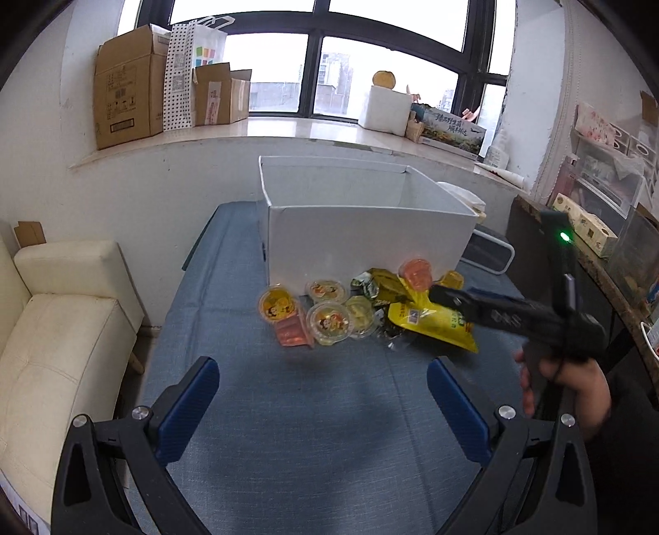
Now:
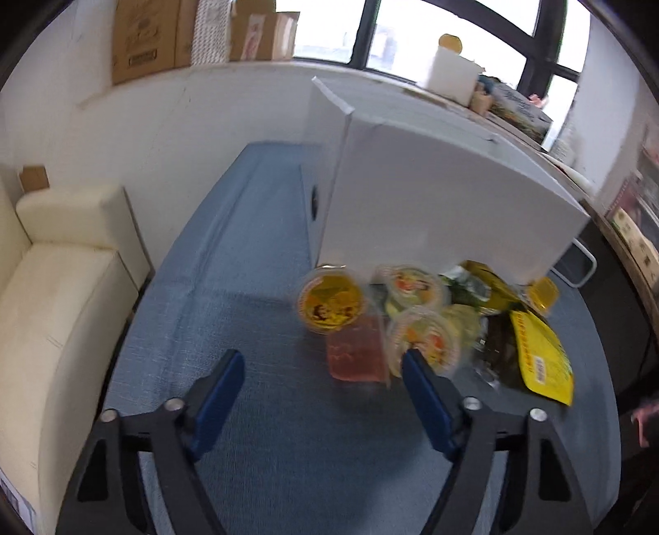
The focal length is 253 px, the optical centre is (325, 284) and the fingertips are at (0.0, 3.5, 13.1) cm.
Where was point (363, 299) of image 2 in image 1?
[295, 301]
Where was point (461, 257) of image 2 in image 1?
[368, 266]
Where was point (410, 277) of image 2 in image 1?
[323, 286]
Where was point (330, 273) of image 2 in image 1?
[274, 289]
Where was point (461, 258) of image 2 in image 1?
[368, 267]
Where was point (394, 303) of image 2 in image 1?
[312, 301]
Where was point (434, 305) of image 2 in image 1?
[338, 299]
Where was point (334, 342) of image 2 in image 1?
[280, 327]
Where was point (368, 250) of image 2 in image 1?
[296, 274]
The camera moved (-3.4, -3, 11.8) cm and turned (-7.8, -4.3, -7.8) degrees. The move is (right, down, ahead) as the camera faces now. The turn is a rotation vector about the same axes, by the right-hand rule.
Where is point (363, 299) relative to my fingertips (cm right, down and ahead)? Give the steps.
In image 1: (295, 301)
Lens distortion: small
Corrected for the turn = (295, 301) rotated by (7.8, 4.3, 7.8) degrees = (314, 264)
Shift in x = 314 − 363 = -49 px
Pixels from centre = 314 − 325 = -11 px
Depth = (focal length × move right − pixels from centre × move ahead) ÷ shift = (253 × (-3.4) − (-11) × 11.8) ÷ (-49) = (-860.2 − (-129.8)) ÷ (-49) = -730.4 ÷ (-49) = 14.9 cm
Right of the camera = (x − centre x) × depth ÷ focal length = (363 − 325) × 14.9 ÷ 253 = 2.2 cm
Down from the camera = (y − centre y) × depth ÷ focal length = (299 − 284) × 14.9 ÷ 253 = 0.9 cm
From the fingertips = (right, down, depth) − fingertips = (2.2, 0.9, 14.9) − (0.0, 3.5, 13.1) = (2.2, -2.6, 1.8) cm
Between the fingers? no
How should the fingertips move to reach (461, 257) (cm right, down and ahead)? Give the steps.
In image 1: (368, 266)
Lens distortion: too large to triangulate
Estimated depth ≈ 17.7 cm
Right of the camera ≈ 10.7 cm
Down from the camera ≈ -2.1 cm
From the fingertips = (right, down, depth) − fingertips = (10.7, -2.1, 17.7) − (0.0, 3.5, 13.1) = (10.7, -5.6, 4.6) cm
Between the fingers? no
